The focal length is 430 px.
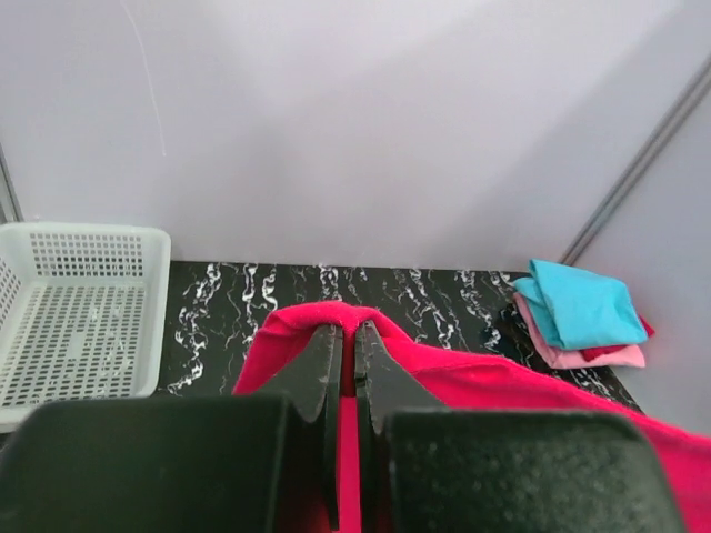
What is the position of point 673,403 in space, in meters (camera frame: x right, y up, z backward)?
(0.648, -0.272, -0.876)

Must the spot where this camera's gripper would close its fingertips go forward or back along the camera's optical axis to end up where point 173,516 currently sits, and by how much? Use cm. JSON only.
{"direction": "back", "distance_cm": 11.7}

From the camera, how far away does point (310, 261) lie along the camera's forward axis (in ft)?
3.069

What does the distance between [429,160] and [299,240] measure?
0.302m

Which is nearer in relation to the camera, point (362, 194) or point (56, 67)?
point (56, 67)

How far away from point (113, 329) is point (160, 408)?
2.515 ft

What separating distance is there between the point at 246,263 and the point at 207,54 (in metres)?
0.408

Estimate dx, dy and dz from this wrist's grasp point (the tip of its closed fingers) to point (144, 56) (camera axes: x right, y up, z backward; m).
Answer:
(-0.290, 0.314, -0.439)

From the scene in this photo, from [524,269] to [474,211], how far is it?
29.2cm

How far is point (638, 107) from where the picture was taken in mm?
855

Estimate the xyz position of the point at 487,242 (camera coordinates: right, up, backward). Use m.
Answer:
(0.310, 0.067, -1.032)

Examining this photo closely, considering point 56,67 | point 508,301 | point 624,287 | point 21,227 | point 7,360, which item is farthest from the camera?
point 508,301

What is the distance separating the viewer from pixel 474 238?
1010 mm

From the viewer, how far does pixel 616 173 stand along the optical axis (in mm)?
971

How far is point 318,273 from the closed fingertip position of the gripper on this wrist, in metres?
0.781

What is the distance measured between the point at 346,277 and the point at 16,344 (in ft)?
1.902

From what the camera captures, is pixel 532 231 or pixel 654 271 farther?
pixel 532 231

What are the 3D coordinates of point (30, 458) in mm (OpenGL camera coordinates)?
(-23, -13, -31)

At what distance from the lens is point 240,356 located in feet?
2.374

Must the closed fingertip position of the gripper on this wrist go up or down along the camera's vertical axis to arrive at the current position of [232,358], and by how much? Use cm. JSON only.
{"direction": "down", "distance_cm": 12.6}

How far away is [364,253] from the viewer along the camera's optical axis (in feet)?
3.147

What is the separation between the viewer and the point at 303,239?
888 mm

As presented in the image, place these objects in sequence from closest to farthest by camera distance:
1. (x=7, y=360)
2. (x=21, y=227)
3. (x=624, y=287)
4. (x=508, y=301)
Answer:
(x=7, y=360)
(x=21, y=227)
(x=624, y=287)
(x=508, y=301)

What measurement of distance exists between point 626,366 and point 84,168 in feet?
3.751

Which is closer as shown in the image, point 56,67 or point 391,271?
point 56,67

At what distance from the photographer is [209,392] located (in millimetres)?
662

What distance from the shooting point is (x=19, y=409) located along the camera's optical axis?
3.3 cm
